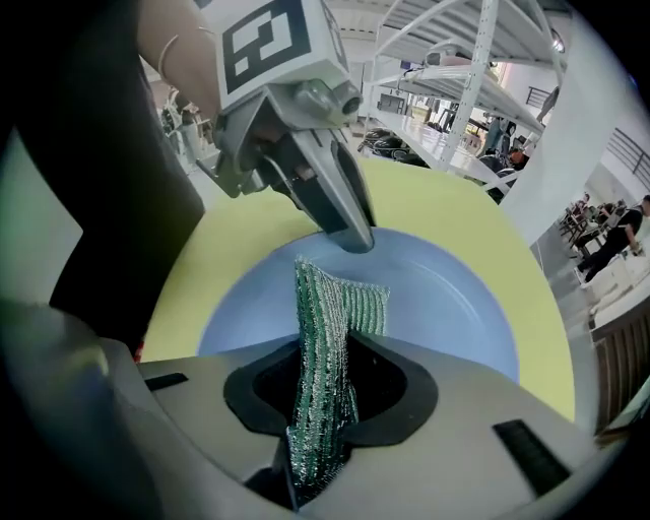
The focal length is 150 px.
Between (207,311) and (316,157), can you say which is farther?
(207,311)

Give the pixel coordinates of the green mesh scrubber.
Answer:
(335, 295)

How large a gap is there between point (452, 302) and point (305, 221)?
7.83 inches

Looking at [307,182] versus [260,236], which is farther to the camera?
[260,236]

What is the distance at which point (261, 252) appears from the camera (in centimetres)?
17.7

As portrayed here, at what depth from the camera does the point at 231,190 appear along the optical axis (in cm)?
12.4

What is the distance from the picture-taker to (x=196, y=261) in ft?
0.551

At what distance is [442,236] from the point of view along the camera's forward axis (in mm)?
203

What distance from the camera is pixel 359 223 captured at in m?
0.120

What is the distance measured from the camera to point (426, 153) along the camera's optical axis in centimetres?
59.6

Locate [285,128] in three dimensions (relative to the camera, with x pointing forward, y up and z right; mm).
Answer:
(73, 77, -28)

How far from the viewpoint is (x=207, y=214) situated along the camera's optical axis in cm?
21.3

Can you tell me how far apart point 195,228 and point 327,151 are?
0.795ft

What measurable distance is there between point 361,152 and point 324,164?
238.1 cm

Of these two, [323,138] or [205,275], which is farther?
[205,275]

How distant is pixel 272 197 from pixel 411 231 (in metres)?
0.221

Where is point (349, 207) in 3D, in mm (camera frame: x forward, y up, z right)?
(111, 38, 13)

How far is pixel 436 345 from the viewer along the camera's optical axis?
4.79 inches
